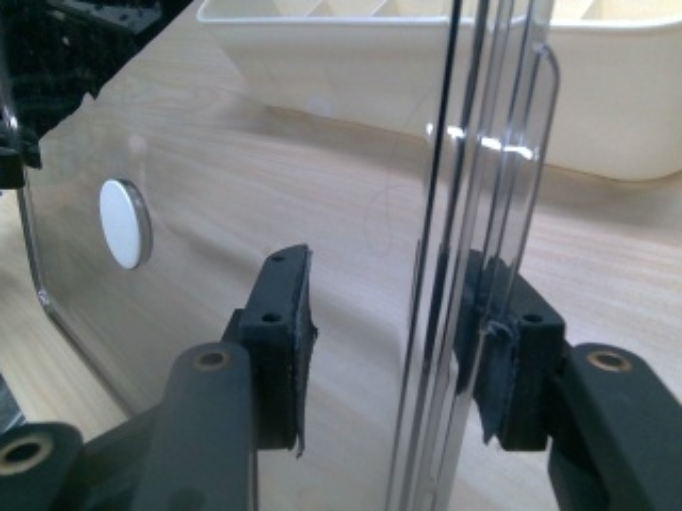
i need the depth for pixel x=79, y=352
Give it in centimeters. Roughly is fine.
Its depth is about 28 centimeters.
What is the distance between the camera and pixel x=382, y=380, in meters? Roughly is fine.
Its depth is about 0.18 meters.
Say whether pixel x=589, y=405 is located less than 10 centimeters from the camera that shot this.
yes
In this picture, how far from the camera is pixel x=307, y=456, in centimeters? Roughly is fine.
It's roughly 18 centimeters from the lens.
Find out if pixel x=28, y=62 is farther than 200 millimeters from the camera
yes
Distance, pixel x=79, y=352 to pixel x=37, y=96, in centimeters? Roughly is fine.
Best guess: 15 centimeters.
